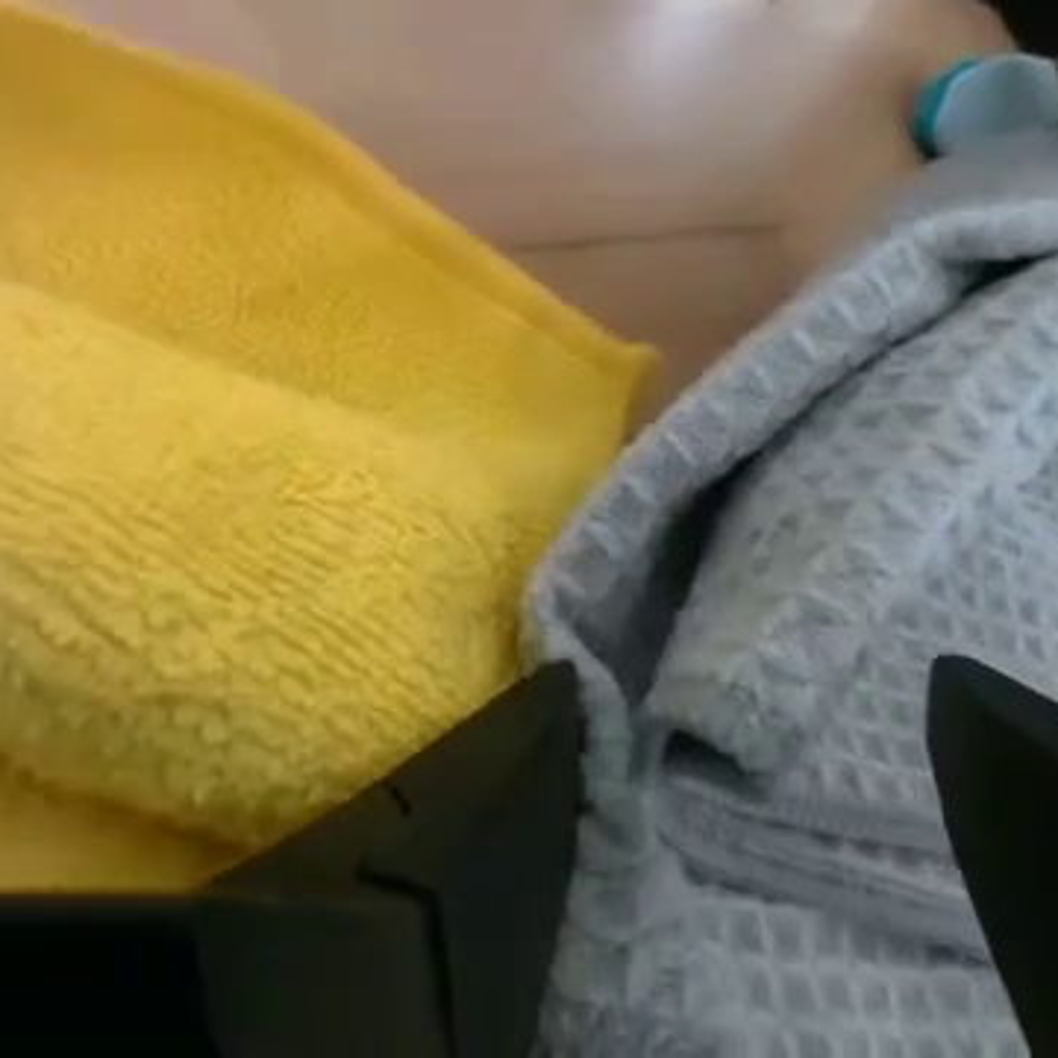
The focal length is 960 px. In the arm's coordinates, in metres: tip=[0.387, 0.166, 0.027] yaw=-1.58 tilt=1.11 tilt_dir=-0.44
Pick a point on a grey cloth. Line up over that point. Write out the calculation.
Grey cloth: at (742, 677)
Going straight down, the gripper lands at: (750, 697)
Offset right in the picture ≈ -0.003 m
Offset up in the picture ≈ 0.001 m
Picture right, in the arm's axes = (cos(yaw), sin(yaw)) = (cos(-1.58), sin(-1.58)) = (-0.009, -1.000)
Picture up, in the arm's axes = (-sin(yaw), cos(yaw)) = (1.000, -0.009)
Move = offset right × picture right + offset up × picture up = -0.003 × (-0.009, -1.000) + 0.001 × (1.000, -0.009) = (0.001, 0.003) m
Goal = tip + move = (0.387, 0.166) + (0.001, 0.003) = (0.388, 0.169) m
Distance to move = √(0.001² + 0.003²) = 0.003 m
Lined up before the move (within 0.02 m)? 0.003 < 0.02, so yes
